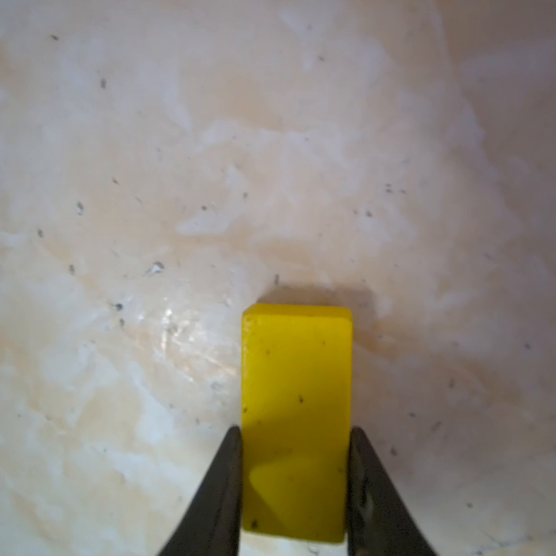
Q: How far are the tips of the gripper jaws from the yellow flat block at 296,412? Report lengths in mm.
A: 15
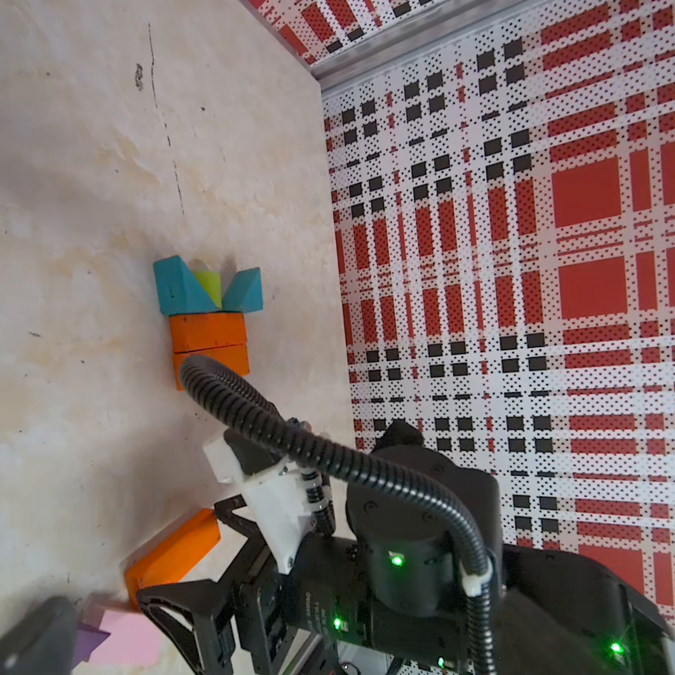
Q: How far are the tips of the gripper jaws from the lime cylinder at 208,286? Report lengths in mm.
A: 317
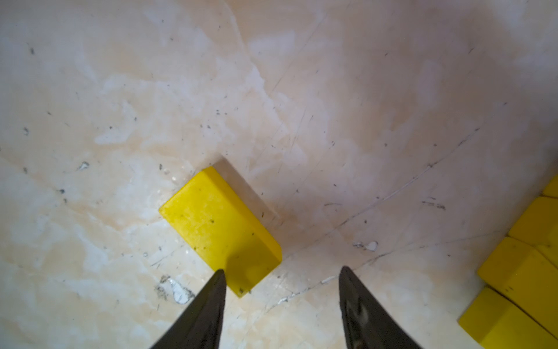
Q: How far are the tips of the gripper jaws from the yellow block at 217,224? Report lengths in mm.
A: 41
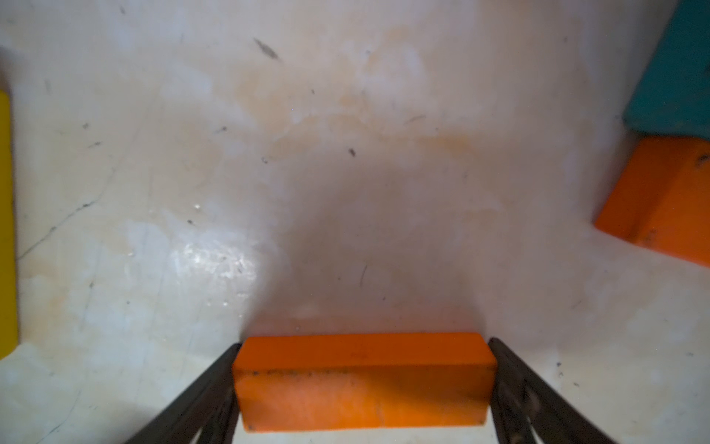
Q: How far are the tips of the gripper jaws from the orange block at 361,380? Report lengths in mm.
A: 13
